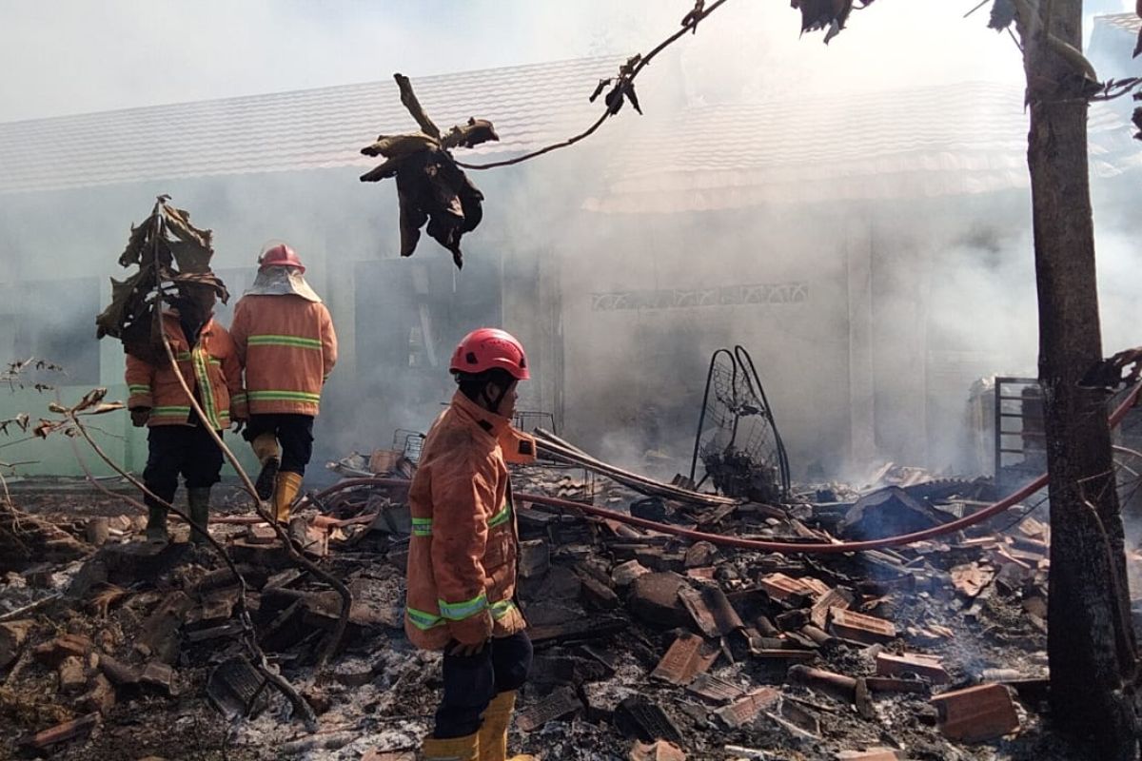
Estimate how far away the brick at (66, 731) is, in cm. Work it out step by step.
Edges: (25, 744), (98, 720)
Actual size ≈ 38.2 cm
Size in pixels = √((98 - 25)² + (744 - 720)²) = 77 px
Focal length ≈ 730 px
Depth = focal length × actual size / size in pixels = 730 × 38.2 / 77 = 362.2 cm
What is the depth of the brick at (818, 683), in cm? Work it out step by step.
Edges: (786, 673), (855, 691)
Actual size ≈ 38.5 cm
Size in pixels = √((855 - 786)² + (691 - 673)²) = 71 px
Depth = focal length × actual size / size in pixels = 730 × 38.5 / 71 = 395.8 cm
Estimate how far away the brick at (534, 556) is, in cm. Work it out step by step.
Edges: (534, 539), (534, 578)
Actual size ≈ 25.7 cm
Size in pixels = 578 - 539 = 39 px
Depth = focal length × actual size / size in pixels = 730 × 25.7 / 39 = 481.1 cm
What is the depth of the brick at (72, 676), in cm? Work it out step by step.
Edges: (73, 655), (73, 692)
Actual size ≈ 20.1 cm
Size in pixels = 692 - 655 = 37 px
Depth = focal length × actual size / size in pixels = 730 × 20.1 / 37 = 396.6 cm
